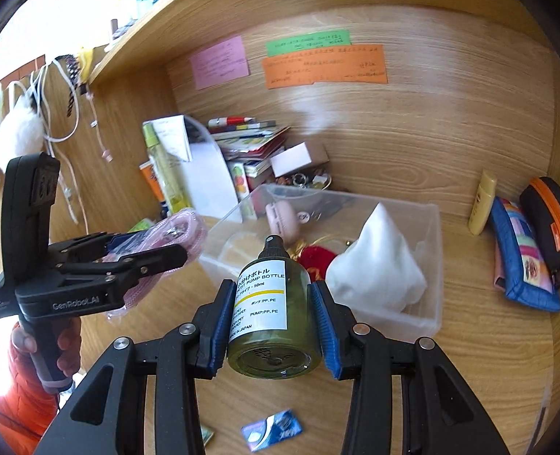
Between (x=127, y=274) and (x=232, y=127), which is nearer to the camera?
(x=127, y=274)

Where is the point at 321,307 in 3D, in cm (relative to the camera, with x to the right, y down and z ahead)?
(1.8, 3.4, 9.1)

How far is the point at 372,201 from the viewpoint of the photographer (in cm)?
25.9

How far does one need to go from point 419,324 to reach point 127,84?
59.8cm

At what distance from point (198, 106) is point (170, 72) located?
0.423 feet

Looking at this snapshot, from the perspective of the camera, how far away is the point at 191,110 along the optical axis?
449 millimetres

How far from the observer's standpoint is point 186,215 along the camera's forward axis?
180mm

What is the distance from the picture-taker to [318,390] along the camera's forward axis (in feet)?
0.528

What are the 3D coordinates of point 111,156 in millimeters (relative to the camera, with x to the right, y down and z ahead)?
(-330, -142, 333)

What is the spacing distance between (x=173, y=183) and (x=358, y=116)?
354mm

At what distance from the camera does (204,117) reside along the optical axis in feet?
1.465

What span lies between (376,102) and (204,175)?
31.1cm

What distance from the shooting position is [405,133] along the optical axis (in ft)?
0.936

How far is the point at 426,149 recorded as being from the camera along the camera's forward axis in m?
0.280

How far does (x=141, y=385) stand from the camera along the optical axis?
0.178ft

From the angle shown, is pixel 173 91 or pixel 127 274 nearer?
pixel 127 274

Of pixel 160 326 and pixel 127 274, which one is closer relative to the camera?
pixel 127 274
